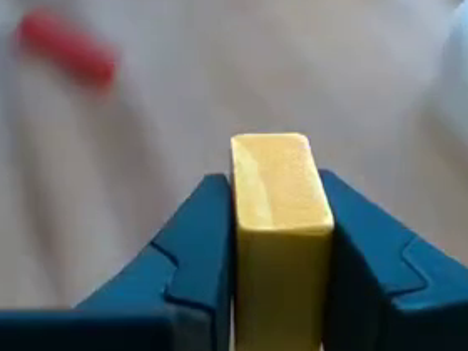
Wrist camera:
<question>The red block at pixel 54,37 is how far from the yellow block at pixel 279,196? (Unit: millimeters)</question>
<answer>324 millimeters.</answer>
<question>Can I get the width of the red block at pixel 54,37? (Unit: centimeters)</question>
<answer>3.0 centimeters.</answer>
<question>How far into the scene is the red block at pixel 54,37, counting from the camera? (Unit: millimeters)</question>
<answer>381 millimeters.</answer>
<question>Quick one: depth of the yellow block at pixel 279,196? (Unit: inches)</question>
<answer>3.5 inches.</answer>
